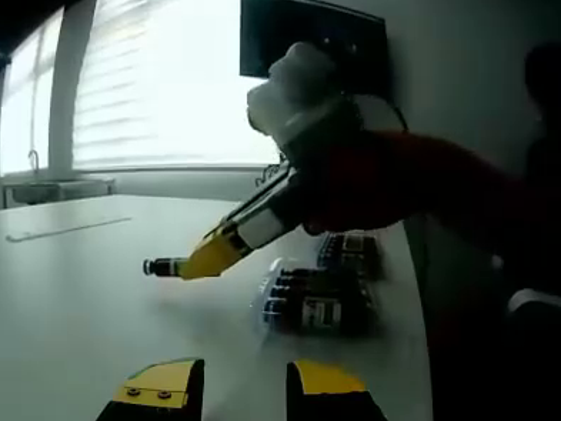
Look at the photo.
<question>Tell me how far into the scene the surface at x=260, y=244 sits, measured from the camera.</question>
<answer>0.7 ft.</answer>
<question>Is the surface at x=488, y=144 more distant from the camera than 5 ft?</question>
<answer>No.</answer>
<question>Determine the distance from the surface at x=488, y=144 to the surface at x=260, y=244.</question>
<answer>4.3 ft.</answer>
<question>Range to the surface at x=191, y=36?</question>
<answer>5.4 ft.</answer>
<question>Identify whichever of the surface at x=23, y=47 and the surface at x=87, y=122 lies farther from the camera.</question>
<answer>The surface at x=23, y=47.</answer>
